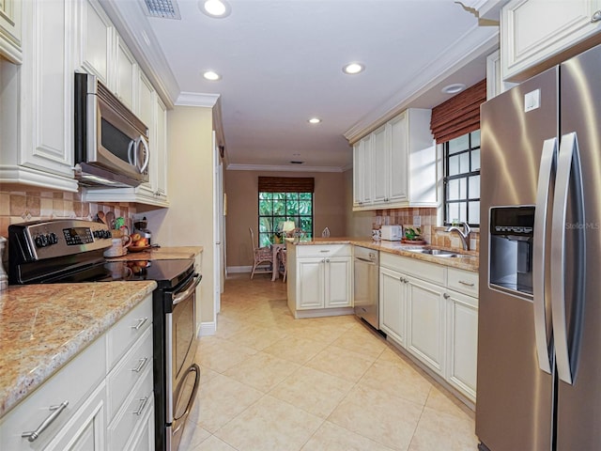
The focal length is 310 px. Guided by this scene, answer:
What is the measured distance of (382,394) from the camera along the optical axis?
2.07 metres

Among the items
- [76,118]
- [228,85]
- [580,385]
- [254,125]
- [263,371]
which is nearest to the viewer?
[580,385]

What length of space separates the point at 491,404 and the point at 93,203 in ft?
8.68

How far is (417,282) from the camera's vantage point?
7.78 ft

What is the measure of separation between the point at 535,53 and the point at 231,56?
1902 mm

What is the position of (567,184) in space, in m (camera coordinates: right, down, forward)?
(0.90, -0.14, 1.04)

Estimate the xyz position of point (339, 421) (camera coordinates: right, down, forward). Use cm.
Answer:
(23, 114, 179)

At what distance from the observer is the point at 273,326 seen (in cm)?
336

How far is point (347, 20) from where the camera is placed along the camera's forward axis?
6.23 ft

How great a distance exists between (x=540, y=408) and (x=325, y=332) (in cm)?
214

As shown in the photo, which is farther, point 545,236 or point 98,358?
point 545,236

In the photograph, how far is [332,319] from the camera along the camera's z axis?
11.7ft

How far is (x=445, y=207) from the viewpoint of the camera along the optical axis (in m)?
3.18

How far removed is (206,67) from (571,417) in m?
2.95

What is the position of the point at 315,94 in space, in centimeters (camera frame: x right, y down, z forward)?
(15, -129, 304)

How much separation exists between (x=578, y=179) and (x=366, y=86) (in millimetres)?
2171

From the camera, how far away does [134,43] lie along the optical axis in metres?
1.94

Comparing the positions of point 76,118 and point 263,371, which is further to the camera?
point 263,371

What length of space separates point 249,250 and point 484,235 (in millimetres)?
6008

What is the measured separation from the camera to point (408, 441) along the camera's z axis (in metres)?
1.64

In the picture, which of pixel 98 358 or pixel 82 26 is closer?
pixel 98 358

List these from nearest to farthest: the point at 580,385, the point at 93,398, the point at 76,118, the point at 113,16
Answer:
1. the point at 93,398
2. the point at 580,385
3. the point at 76,118
4. the point at 113,16

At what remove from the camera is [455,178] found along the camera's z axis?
302 centimetres
